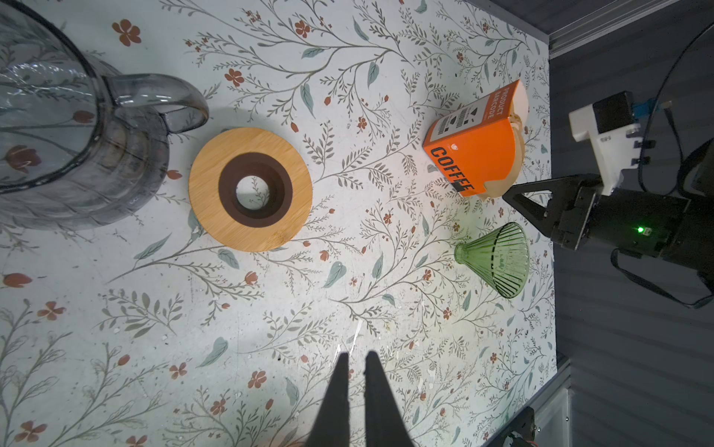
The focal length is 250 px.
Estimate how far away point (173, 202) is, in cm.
20.7
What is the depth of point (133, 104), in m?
0.131
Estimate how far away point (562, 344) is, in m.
0.659
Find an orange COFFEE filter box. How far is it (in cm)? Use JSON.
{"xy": [474, 146], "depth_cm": 30.5}
